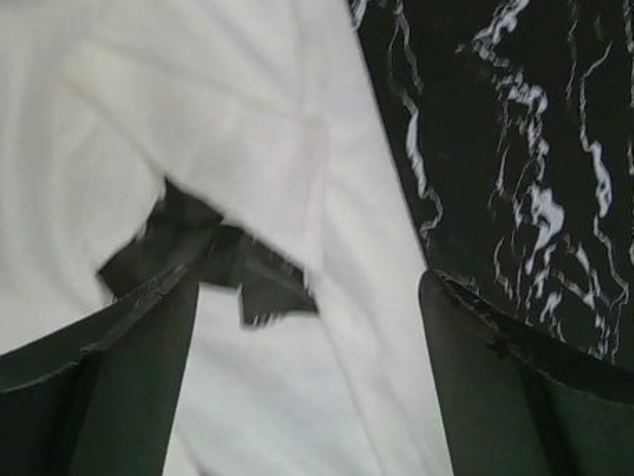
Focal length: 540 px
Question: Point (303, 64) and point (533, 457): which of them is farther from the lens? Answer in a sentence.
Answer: I'd go with point (303, 64).

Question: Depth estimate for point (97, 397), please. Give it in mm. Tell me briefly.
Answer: Roughly 83 mm.

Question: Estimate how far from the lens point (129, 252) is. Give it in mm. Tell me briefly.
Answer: Roughly 269 mm.

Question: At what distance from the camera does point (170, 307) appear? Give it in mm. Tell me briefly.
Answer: Roughly 123 mm from the viewpoint.

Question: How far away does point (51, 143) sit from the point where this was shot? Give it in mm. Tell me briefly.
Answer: Approximately 252 mm.

